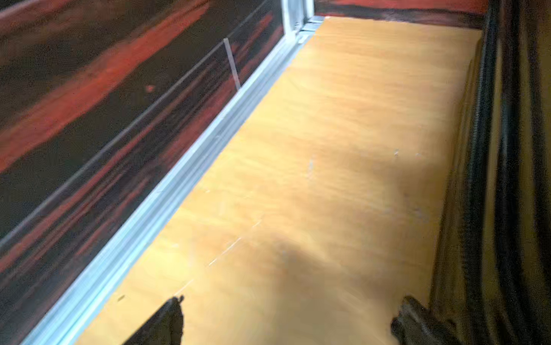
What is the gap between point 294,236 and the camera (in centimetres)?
20.6

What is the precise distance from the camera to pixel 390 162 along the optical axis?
235 mm

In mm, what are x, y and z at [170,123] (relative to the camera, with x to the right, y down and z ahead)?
(-119, -52, 287)

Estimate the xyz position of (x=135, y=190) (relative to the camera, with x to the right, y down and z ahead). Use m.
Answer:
(-0.147, 0.017, 0.269)

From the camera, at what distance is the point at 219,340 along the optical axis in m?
0.173

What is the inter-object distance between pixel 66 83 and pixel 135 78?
0.185ft

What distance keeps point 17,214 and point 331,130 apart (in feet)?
0.894

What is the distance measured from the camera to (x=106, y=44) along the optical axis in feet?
0.693

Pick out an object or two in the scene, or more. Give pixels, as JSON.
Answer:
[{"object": "zipper track", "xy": [483, 172]}]

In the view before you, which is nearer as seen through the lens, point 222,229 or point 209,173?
point 222,229

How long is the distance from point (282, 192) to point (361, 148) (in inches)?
3.51

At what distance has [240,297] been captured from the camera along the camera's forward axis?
18.6 cm

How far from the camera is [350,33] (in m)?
0.373

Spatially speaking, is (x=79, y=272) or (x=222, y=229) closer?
(x=222, y=229)

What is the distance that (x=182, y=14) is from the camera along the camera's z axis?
10.39 inches

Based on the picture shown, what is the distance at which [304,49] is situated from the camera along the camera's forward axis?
0.369m

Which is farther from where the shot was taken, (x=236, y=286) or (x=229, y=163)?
(x=229, y=163)

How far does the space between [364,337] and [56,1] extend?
0.977 ft
